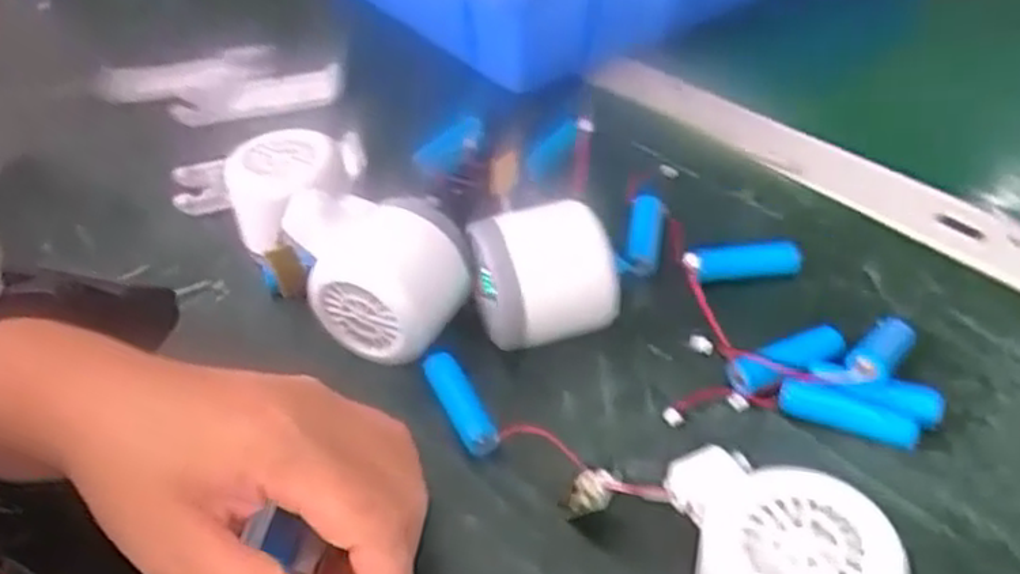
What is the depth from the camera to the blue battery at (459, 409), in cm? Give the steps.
Opposite edges: (431, 352), (489, 454)
Physical span across the view ≈ 4.9 cm
Span in the image = sqrt((489 - 431)^2 + (454 - 352)^2) = 117 px
Focal length ≈ 930 px
Distance = focal length * physical span / span in the image = 930 * 4.9 / 117 = 38.9 cm
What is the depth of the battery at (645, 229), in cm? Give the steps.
Opposite edges: (650, 194), (639, 274)
Physical span across the view ≈ 4.1 cm
Span in the image = sqrt((650 - 639)^2 + (274 - 194)^2) = 81 px
Distance = focal length * physical span / span in the image = 930 * 4.1 / 81 = 47.1 cm
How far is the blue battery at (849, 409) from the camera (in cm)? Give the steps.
Opposite edges: (779, 392), (920, 433)
Physical span across the view ≈ 5.9 cm
Span in the image = sqrt((920 - 779)^2 + (433 - 392)^2) = 147 px
Distance = focal length * physical span / span in the image = 930 * 5.9 / 147 = 37.3 cm
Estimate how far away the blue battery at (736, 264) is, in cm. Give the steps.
Opposite edges: (689, 265), (803, 255)
Physical span across the view ≈ 5.5 cm
Span in the image = sqrt((803 - 689)^2 + (265 - 255)^2) = 114 px
Distance = focal length * physical span / span in the image = 930 * 5.5 / 114 = 44.9 cm
